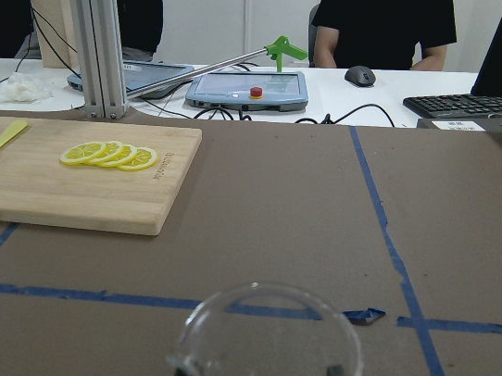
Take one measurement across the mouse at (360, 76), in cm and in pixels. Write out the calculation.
Actual span ~ 8.1 cm
Opposite edges: (345, 76), (374, 76)
Span in pixels = 374 - 345 = 29 px
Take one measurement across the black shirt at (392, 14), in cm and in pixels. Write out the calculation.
Actual span ~ 50.1 cm
Opposite edges: (316, 14), (453, 14)
Span in pixels = 453 - 316 = 137 px
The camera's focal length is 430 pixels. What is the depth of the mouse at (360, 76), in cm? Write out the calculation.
Depth = focal length * actual span / span in pixels = 430 * 8.1 / 29 = 120.1 cm
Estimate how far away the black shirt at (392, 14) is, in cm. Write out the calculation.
Depth = focal length * actual span / span in pixels = 430 * 50.1 / 137 = 157.2 cm
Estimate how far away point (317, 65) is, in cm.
168.0
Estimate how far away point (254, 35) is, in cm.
251.8
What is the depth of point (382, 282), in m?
0.386
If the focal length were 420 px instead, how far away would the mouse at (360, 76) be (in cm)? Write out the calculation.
Depth = focal length * actual span / span in pixels = 420 * 8.1 / 29 = 117.3 cm
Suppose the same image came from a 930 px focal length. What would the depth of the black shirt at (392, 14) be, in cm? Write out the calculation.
Depth = focal length * actual span / span in pixels = 930 * 50.1 / 137 = 340.1 cm
